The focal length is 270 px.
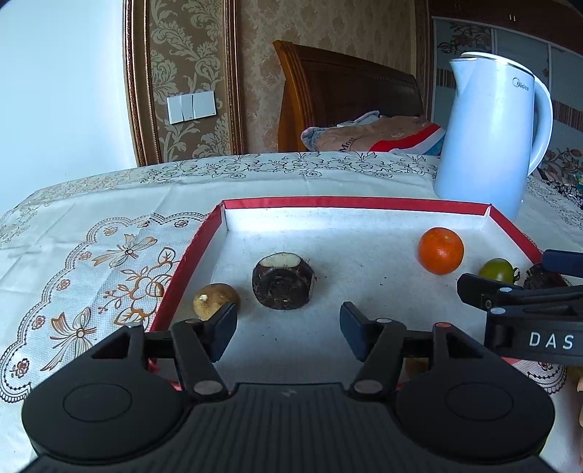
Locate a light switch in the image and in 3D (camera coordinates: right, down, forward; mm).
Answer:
[188, 107], at (-322, -437, 767)

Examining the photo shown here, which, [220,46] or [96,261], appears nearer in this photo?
[96,261]

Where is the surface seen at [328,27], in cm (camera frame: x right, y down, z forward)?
(21.7, -115.6, 111.8)

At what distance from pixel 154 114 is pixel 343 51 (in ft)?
3.84

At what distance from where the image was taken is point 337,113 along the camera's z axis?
1.21 metres

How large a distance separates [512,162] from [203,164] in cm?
52.3

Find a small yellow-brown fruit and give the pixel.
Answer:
[215,300]

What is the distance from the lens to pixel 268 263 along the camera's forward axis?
17.6 centimetres

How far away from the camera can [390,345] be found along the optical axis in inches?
3.14

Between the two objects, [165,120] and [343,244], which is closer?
[343,244]

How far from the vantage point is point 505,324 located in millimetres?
94

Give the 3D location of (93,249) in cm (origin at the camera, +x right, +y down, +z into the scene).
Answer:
(-22.8, 0.8, 26.1)

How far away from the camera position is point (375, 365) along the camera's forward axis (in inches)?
2.73

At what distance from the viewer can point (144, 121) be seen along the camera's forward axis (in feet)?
2.21

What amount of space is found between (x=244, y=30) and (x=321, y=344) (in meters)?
1.12

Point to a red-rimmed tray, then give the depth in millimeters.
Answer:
(357, 202), 268 millimeters

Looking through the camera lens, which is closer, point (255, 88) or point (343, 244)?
point (343, 244)

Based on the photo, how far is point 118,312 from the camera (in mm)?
184

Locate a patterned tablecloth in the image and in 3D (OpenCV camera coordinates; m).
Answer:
[91,255], at (-0.223, 0.015, 0.252)

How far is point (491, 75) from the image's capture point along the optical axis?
8.81 inches
